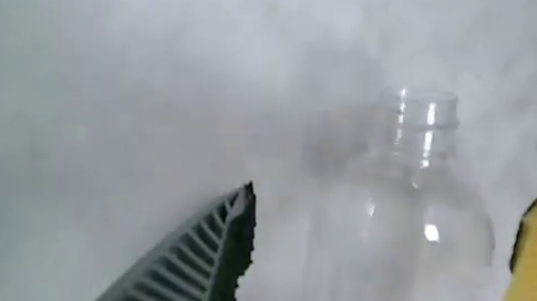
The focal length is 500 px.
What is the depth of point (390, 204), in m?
0.138
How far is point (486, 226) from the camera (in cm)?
13.8
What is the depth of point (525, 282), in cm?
9.7
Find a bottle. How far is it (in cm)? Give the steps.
Location: (401, 236)
Edges: (310, 236), (492, 248)
Size in pixels = sqrt((492 - 310)^2 + (248 - 236)^2) = 182 px
Actual size ≈ 5.0 cm
Distance from the camera = focal length * actual size / size in pixels = 500 * 5.0 / 182 = 13.7 cm
